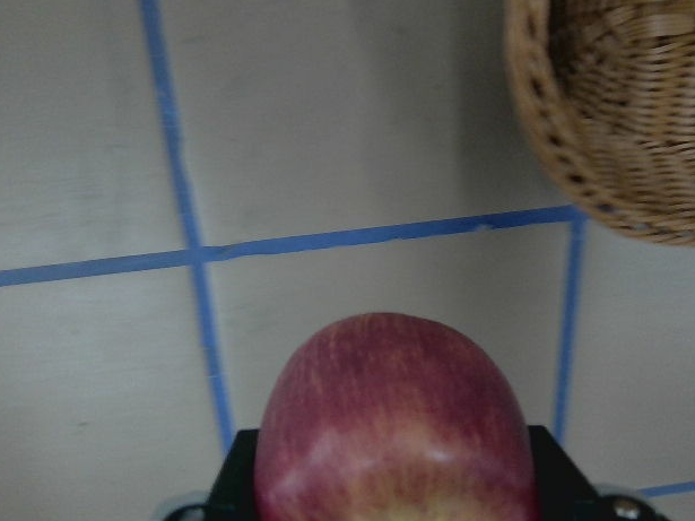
The camera sees point (7, 116) at a depth of 28.2 cm.
Measured point to point, point (77, 116) and point (596, 44) are 28.7 cm apart.
In camera coordinates, point (77, 116) has a depth of 28.5 cm.
A straight line from point (7, 116) to point (111, 298) would be 11.6 cm long.
Relative to the camera, point (596, 44) sits at a depth of 28.5 cm.
The estimated depth of point (324, 76) from the camera is 28.5 cm.
The estimated distance from point (324, 76) to point (342, 208) is 7.5 cm.
